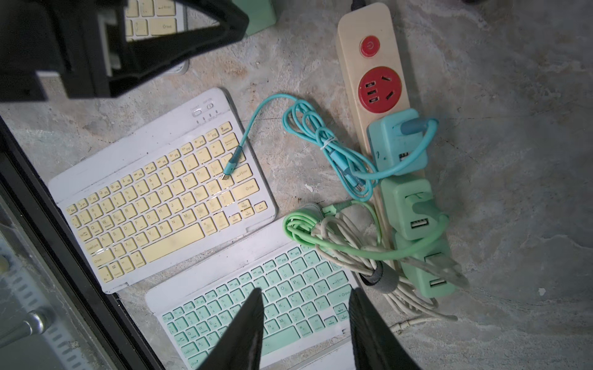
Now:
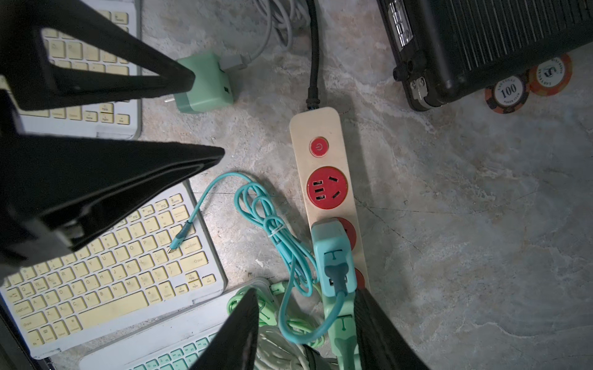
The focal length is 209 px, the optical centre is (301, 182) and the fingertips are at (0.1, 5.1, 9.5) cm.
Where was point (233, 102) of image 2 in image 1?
[275, 22]
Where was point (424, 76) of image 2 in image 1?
out of view
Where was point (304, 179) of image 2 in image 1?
[355, 84]
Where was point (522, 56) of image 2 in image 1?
out of view
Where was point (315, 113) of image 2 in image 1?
[364, 9]
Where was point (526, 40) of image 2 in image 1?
out of view
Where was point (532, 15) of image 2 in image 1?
out of view
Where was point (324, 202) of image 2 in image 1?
[377, 104]
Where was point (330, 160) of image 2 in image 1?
[382, 59]
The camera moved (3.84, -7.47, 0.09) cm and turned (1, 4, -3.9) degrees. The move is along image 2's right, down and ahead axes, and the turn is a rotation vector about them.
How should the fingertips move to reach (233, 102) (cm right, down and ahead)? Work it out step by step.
Match in image 1: (275, 22)
Lens distortion: small
Without the rotation = (275, 22) rotated by (-1, -4, 3.9) degrees = (271, 24)
Shift in y = 24 - 102 = -78 px
Pixels from centre = 24 - 182 = -158 px
Depth = (focal length · move down - pixels from centre · move ahead) / shift = (209 · (-7.47) - (-158) · 0.09) / (-78) = (-1561.23 - (-14.22)) / (-78) = -1547.01 / (-78) = 19.8 cm
Right of the camera ≈ -6.5 cm
Down from the camera ≈ -7.2 cm
Offset = (right, down, depth) - fingertips = (-6.5, -7.2, 19.8) - (0.1, 5.1, 9.5) = (-6.6, -12.3, 10.3) cm
Between the fingers? no
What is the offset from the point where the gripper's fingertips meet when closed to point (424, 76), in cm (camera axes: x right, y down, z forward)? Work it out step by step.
Match in image 1: out of view, so can't triangulate
Depth ≈ 16.9 cm
Right of the camera ≈ 10.0 cm
Down from the camera ≈ -8.1 cm
Offset = (right, down, depth) - fingertips = (10.0, -8.1, 16.9) - (0.1, 5.1, 9.5) = (9.9, -13.2, 7.4) cm
Between the fingers? no
